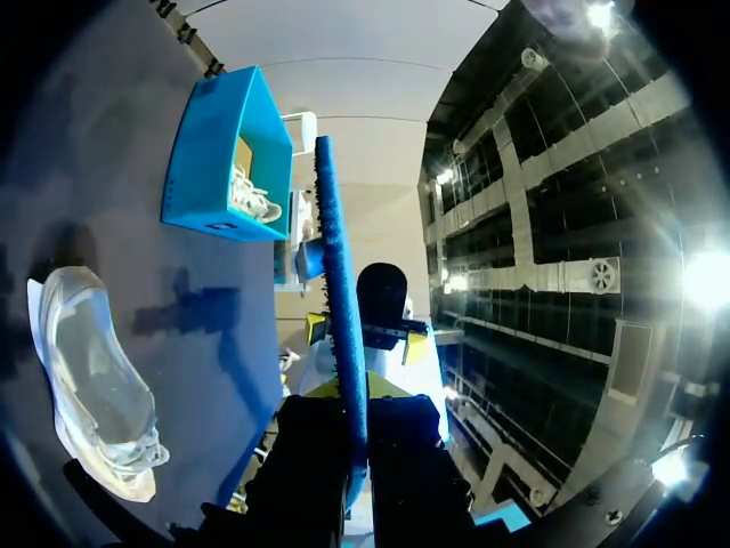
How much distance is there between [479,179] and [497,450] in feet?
19.560

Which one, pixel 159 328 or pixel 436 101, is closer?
pixel 159 328

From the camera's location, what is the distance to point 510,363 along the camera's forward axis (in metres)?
3.612

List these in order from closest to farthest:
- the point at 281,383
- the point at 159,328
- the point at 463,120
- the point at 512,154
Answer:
the point at 159,328
the point at 281,383
the point at 512,154
the point at 463,120

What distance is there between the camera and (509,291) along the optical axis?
4097mm

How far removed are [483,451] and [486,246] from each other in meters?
4.862

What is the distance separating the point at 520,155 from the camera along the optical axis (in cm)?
319.4

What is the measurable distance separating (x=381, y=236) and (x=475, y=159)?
12.531ft

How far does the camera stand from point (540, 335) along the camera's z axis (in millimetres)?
3269

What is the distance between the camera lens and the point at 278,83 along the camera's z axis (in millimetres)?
1407

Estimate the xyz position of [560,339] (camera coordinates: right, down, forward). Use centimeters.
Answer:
(313.8, 95.1, 278.8)

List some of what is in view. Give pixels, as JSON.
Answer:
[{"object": "insole", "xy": [339, 275]}]

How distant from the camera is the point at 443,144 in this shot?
18.100 ft

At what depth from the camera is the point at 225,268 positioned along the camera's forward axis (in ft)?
1.760

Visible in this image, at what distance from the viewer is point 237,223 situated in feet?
1.255

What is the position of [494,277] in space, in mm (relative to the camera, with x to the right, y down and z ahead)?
(2625, -32, 4314)

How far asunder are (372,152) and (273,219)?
2.128 meters

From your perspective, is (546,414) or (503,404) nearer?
(546,414)
